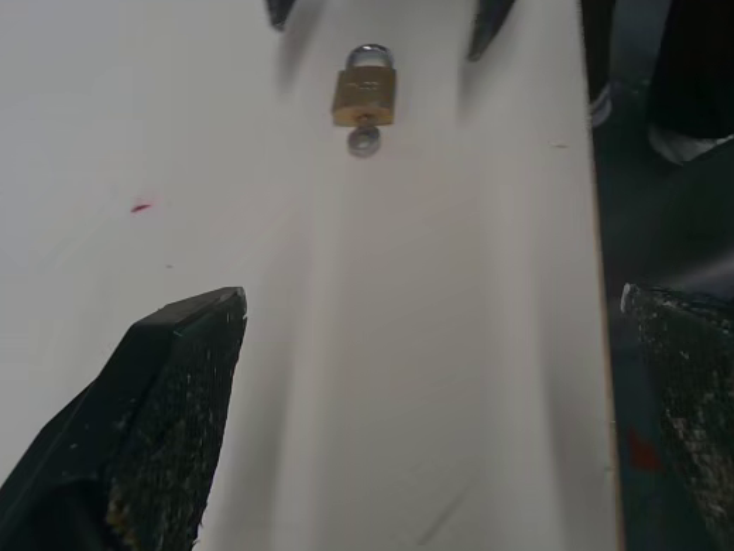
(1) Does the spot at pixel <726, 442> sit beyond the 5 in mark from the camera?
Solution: Nope.
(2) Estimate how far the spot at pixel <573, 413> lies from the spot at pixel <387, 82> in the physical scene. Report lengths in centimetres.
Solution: Roughly 12.7 cm.
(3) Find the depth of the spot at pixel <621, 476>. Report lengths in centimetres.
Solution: Roughly 14.9 cm.
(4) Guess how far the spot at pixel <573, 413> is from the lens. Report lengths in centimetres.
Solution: Roughly 15.2 cm.
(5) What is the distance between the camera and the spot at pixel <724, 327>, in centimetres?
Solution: Roughly 7.2 cm.
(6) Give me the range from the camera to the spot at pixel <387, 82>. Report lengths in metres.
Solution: Roughly 0.198 m.
